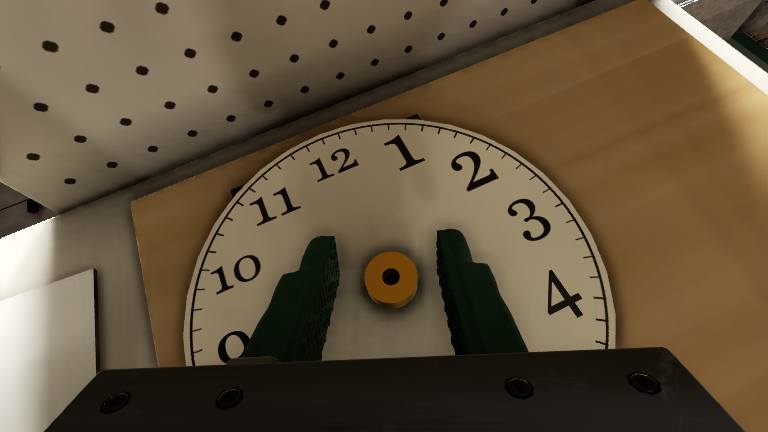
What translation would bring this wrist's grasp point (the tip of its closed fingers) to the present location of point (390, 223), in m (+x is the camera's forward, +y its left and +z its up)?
(0.034, -0.002, 0.012)

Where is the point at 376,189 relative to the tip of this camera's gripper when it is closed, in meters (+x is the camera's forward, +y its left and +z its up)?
(0.044, 0.005, 0.030)

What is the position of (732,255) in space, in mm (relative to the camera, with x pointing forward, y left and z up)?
(194, -175, -20)

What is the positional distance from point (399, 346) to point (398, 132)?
118mm

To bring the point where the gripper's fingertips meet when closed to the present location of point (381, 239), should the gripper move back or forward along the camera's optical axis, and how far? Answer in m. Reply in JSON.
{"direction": "forward", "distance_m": 0.031}

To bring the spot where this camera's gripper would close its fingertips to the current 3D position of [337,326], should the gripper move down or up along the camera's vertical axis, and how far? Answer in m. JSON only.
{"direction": "down", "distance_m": 0.035}

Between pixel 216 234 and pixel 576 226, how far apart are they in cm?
18.2

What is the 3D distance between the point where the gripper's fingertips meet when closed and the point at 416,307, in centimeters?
3.3

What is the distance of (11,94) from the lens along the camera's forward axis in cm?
17.8

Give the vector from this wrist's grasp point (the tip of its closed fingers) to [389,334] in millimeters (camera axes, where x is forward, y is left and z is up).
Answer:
(10, -1, -37)

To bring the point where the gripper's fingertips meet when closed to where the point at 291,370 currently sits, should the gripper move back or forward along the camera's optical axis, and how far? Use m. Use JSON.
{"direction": "back", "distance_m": 0.090}

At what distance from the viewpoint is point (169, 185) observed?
0.25 m

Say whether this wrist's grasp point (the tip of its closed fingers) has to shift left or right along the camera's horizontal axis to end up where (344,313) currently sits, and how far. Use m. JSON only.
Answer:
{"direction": "left", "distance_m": 0.020}

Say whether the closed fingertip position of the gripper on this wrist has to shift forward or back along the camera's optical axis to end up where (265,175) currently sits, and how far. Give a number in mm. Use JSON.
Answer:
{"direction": "forward", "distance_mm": 53}

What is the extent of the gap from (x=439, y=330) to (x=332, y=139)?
12.1 cm

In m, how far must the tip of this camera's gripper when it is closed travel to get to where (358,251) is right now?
0.03

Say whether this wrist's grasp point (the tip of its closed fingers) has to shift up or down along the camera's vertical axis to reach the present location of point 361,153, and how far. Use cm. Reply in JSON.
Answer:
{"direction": "up", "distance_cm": 5.1}

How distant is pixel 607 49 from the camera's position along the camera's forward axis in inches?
10.31

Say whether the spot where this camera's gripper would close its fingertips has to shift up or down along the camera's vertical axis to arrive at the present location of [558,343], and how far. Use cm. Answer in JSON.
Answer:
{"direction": "down", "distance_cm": 3.9}

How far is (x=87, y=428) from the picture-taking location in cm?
6.4
